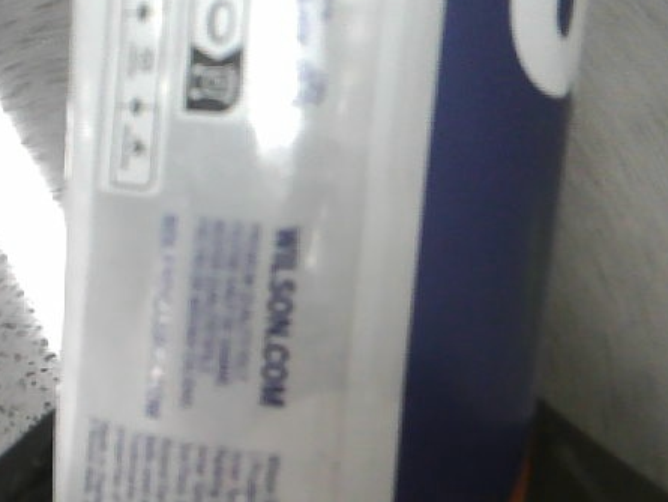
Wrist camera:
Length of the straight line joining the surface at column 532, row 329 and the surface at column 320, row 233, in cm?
Approximately 3.5 centimetres.
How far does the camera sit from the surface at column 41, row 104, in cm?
Approximately 19.4 centimetres.
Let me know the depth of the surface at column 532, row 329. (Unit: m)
Approximately 0.102 metres.
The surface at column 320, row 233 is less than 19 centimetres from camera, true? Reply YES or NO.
YES.
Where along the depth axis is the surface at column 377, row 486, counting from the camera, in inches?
Approximately 3.5 inches.
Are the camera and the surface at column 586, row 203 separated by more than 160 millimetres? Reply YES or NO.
YES.
